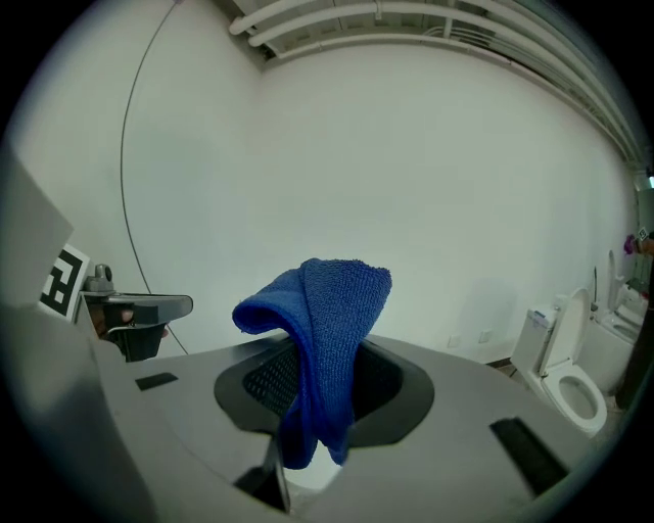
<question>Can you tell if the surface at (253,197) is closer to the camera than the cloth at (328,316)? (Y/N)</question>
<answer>N.</answer>
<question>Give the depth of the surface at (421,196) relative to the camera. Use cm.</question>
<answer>Approximately 70.2 centimetres.</answer>
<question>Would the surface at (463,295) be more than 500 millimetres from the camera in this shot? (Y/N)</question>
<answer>Y.</answer>
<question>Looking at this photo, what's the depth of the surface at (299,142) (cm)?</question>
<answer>About 79.2 centimetres.</answer>
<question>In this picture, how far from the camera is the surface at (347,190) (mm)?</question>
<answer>Roughly 784 millimetres from the viewpoint.</answer>
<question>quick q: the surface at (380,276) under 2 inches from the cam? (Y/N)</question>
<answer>N.</answer>
